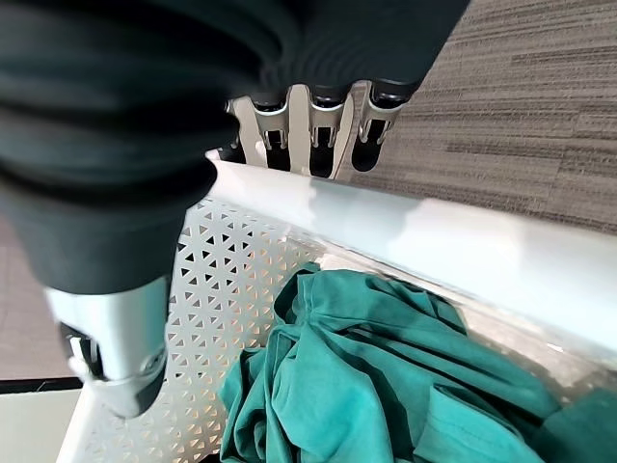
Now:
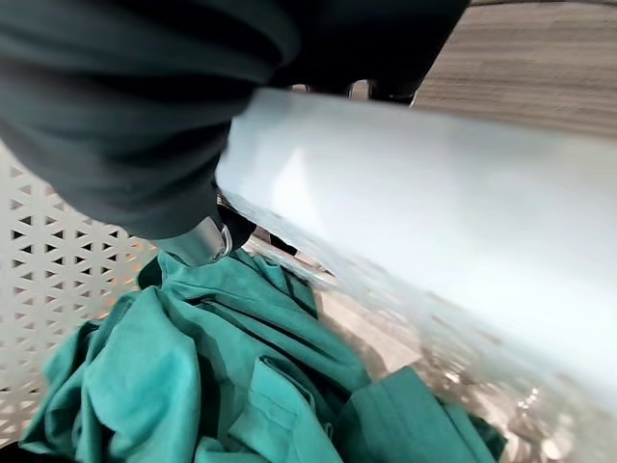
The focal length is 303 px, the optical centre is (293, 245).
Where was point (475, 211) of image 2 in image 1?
out of view
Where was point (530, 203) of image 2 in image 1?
out of view
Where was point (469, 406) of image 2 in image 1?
out of view
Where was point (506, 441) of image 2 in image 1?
out of view
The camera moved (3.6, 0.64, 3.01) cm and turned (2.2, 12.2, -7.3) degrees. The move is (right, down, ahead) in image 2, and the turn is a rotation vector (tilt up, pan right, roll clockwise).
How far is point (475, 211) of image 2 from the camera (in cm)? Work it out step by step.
Match in image 1: out of view, so can't triangulate
Estimated depth ≈ 4.3 cm
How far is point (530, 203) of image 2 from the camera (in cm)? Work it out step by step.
Match in image 1: out of view, so can't triangulate
Estimated depth ≈ 4.0 cm
